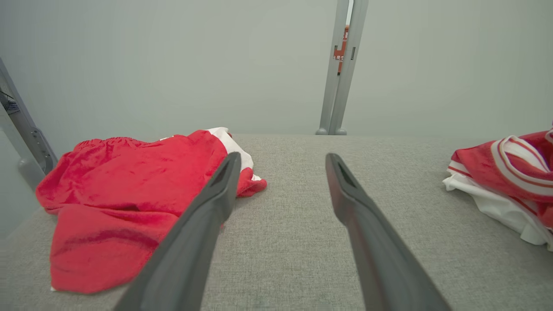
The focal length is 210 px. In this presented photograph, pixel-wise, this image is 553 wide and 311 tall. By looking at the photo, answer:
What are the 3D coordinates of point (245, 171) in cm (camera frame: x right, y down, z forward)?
(-3.5, 2.6, 24.5)

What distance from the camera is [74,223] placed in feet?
0.539

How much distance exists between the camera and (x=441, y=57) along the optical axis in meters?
0.608

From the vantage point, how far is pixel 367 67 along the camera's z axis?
2.040 ft

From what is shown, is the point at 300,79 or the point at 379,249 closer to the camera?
the point at 379,249

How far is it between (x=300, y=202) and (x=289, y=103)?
1.553ft

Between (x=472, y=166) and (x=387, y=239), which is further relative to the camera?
(x=472, y=166)

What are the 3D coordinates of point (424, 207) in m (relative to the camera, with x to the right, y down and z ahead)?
(0.176, 0.069, 0.244)

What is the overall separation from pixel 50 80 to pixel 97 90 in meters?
0.142

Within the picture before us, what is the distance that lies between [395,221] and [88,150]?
1.313ft

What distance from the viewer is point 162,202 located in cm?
19.9

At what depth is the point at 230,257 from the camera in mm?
190

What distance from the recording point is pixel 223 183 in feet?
0.268

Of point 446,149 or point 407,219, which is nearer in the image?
point 407,219

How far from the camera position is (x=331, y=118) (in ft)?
2.316

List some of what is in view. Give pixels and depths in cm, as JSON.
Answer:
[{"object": "grey upright post", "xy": [348, 70], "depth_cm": 62.9}]

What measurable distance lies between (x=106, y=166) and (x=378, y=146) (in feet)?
1.368

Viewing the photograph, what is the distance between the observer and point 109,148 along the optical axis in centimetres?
29.2
